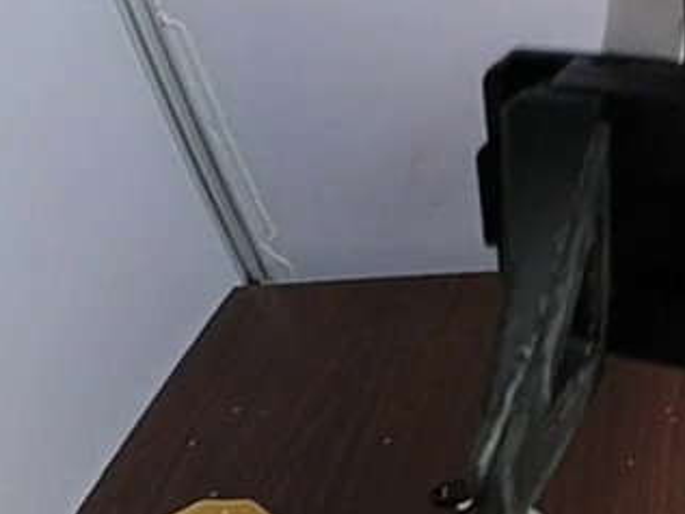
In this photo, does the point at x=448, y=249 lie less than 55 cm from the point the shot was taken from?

no

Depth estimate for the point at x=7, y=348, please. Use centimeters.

roughly 65.7 cm

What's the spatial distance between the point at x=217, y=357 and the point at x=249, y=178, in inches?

roughly 9.4 in

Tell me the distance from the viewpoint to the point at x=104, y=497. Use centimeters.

roughly 69.5 cm

